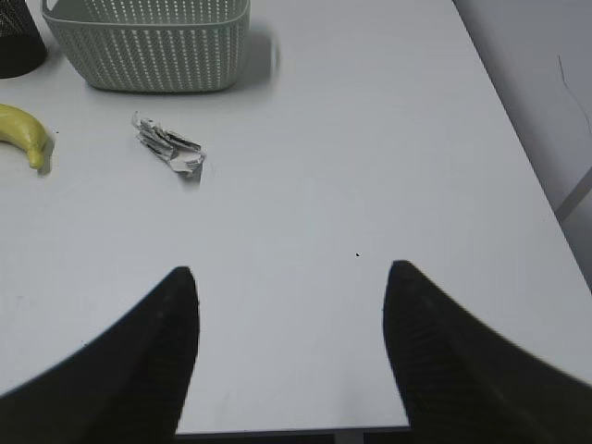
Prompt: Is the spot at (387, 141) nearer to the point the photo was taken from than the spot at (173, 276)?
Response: No

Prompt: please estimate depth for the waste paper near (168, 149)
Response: The range from the camera to the waste paper near (168, 149) is 43.8 cm.

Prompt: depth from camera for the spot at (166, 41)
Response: The distance between the lens and the spot at (166, 41) is 43.9 cm.

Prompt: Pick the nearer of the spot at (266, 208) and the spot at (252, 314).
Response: Measured from the camera, the closer of the spot at (266, 208) and the spot at (252, 314) is the spot at (252, 314).

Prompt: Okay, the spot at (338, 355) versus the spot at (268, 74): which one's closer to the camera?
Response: Looking at the spot at (338, 355) and the spot at (268, 74), what sits nearer the lens is the spot at (338, 355).

